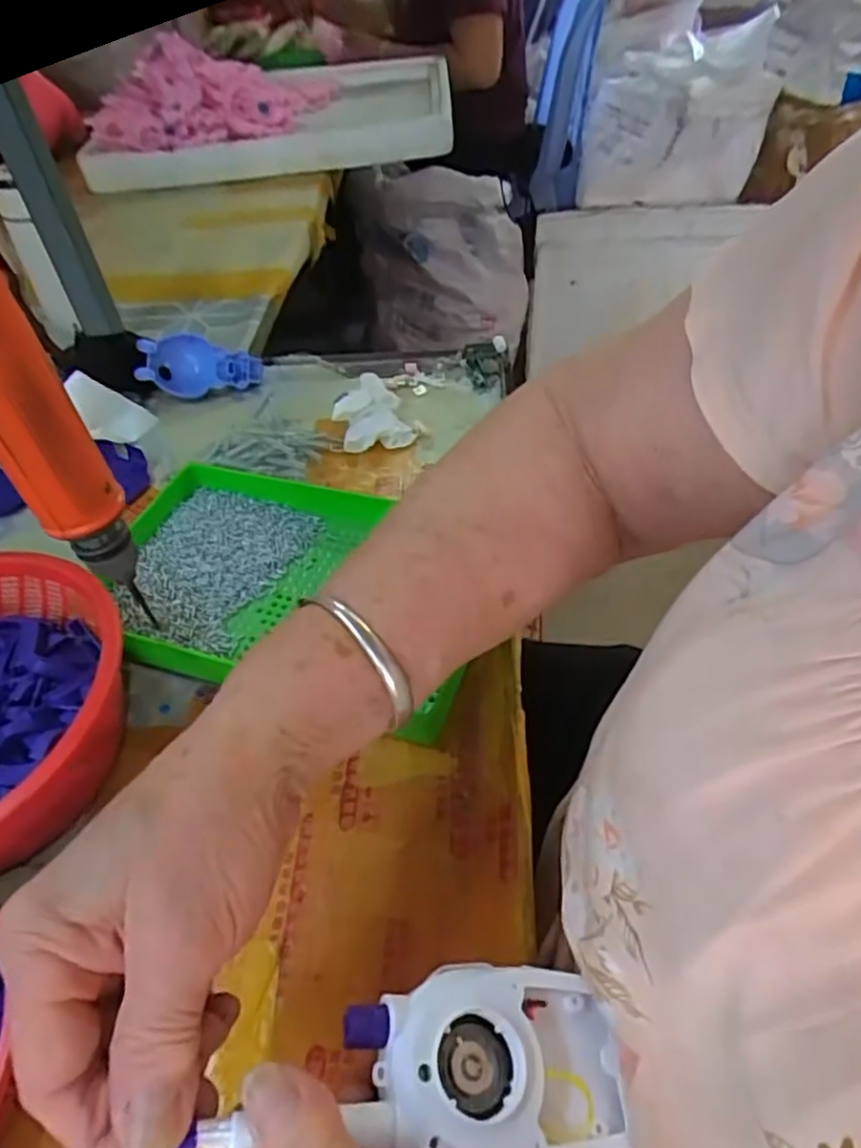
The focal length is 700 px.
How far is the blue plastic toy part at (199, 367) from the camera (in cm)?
62.0
